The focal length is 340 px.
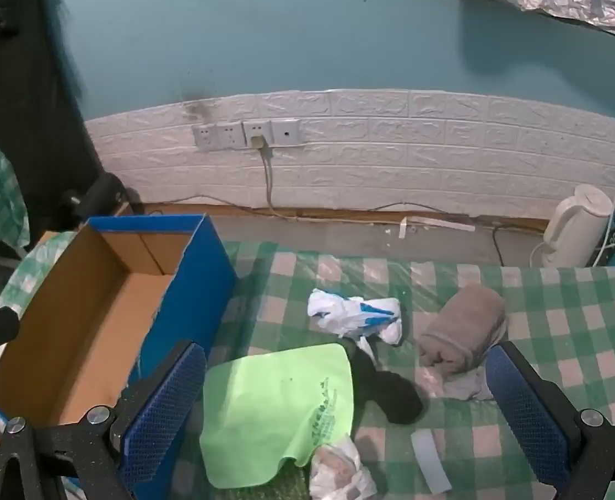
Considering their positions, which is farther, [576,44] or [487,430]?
[576,44]

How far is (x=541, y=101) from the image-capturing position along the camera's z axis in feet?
2.077

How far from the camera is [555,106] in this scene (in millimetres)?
626

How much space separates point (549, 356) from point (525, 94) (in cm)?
65.0

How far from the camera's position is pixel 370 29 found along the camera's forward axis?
0.643m

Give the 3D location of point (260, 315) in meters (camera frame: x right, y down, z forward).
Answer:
(-0.055, 0.075, 0.388)

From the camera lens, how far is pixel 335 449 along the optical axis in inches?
10.11

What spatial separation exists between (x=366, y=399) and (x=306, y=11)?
2.528 feet

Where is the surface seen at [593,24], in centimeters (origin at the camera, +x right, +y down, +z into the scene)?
(54.9, -45.7, 37.7)

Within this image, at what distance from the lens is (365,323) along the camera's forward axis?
334 mm

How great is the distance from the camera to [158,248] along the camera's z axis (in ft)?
1.445

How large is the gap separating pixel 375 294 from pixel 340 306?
3.08 inches

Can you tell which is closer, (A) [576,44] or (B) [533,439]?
(B) [533,439]

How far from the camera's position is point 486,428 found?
0.277 meters

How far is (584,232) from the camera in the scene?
643 millimetres

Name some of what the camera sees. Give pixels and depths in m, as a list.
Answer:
- table (580, 328): 0.319 m
- black sock (393, 388): 0.297 m
- white kettle (577, 229): 0.652 m
- flat light green cloth (271, 410): 0.309 m
- gray brown rolled towel (464, 328): 0.299 m

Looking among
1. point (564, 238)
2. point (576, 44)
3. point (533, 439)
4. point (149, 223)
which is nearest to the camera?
point (533, 439)

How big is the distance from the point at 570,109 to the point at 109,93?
1356 millimetres
